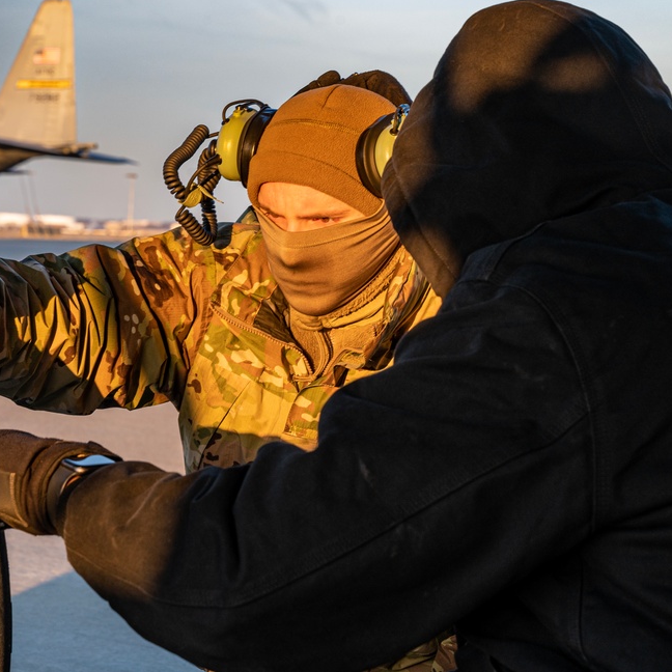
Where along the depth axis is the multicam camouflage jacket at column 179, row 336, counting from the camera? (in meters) 2.634 m.
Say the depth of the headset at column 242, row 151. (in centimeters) 254.1 cm.
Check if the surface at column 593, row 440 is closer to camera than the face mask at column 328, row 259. Yes.
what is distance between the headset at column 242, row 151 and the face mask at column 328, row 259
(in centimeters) 21.9 cm.
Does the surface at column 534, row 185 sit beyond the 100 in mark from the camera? No.
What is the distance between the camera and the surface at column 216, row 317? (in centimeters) 261.9 cm.
